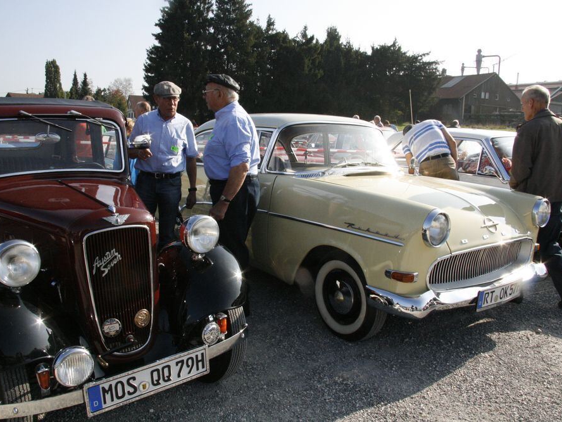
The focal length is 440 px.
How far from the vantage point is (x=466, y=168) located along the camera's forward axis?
18.8 feet

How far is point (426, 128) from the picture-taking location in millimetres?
5246

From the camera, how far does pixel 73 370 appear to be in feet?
6.68

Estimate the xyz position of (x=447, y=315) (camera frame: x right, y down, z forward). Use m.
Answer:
(1.51, 0.94, 4.03)

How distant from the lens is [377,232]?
3.11m

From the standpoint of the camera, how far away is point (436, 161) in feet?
16.8

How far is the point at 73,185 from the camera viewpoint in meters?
2.91

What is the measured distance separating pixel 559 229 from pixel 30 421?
445 centimetres

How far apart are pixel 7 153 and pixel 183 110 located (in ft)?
115

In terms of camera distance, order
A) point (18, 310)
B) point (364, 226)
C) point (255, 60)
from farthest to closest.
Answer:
point (255, 60) → point (364, 226) → point (18, 310)

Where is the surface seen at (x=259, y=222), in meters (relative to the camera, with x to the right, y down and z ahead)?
(-0.20, 0.11, 4.11)

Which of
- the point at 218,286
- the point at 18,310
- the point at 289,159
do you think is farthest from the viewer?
the point at 289,159

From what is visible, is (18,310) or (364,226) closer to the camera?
(18,310)

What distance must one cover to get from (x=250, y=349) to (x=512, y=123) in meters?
39.0

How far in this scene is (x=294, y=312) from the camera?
4005 mm

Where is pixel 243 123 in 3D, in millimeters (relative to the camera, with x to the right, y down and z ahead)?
(-309, -729, 3651)

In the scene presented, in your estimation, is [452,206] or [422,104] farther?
[422,104]

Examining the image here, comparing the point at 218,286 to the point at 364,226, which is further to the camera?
the point at 364,226

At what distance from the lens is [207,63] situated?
3828 centimetres

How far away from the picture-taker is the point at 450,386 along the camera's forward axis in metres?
2.97

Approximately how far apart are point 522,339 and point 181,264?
2822 mm

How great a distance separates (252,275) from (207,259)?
217 centimetres

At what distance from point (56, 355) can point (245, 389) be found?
1270 mm
